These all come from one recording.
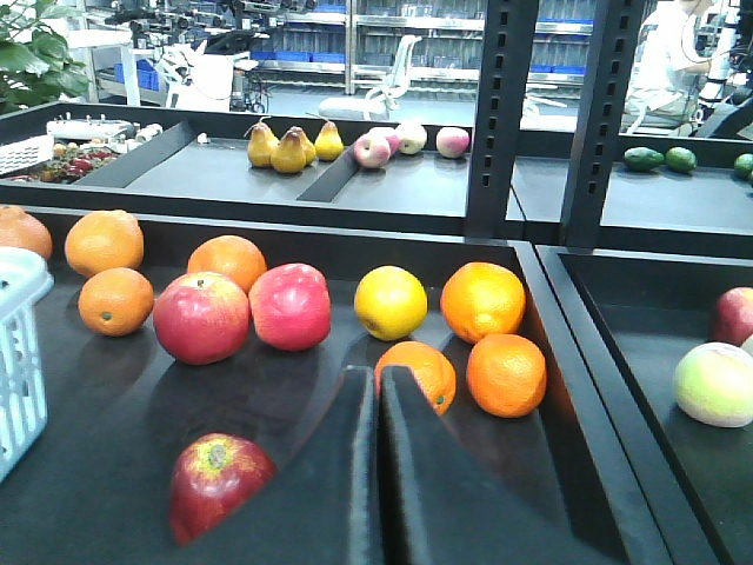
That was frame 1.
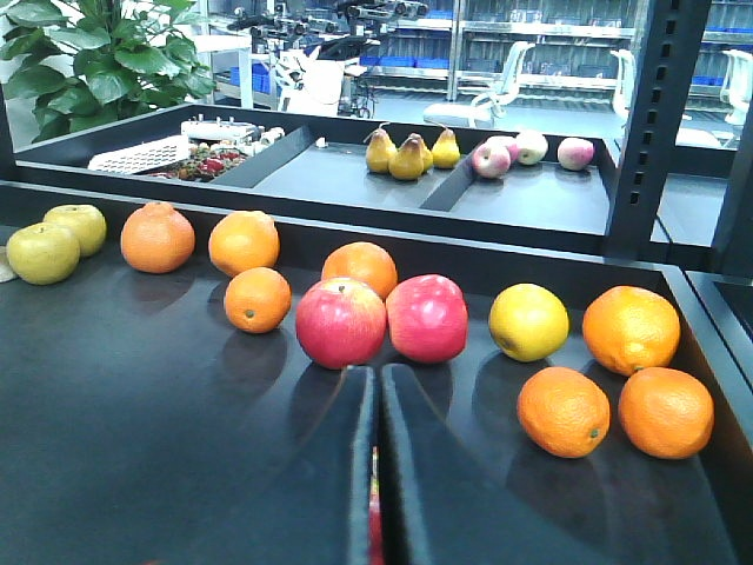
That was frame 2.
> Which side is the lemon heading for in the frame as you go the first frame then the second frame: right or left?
Right
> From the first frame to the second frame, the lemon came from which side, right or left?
Left
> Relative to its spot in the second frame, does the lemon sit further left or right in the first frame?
Left
